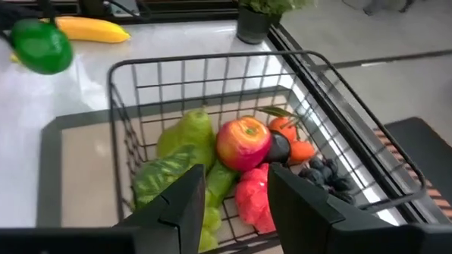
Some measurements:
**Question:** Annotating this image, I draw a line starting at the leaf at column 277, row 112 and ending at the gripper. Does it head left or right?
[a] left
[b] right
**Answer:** [a] left

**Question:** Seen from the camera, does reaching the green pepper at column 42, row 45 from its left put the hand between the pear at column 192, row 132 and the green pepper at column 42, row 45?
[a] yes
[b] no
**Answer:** [b] no

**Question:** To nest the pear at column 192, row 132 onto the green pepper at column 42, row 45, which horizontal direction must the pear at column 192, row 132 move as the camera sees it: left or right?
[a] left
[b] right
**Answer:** [a] left

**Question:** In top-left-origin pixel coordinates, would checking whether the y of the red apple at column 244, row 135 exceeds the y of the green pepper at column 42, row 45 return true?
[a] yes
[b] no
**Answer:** [a] yes

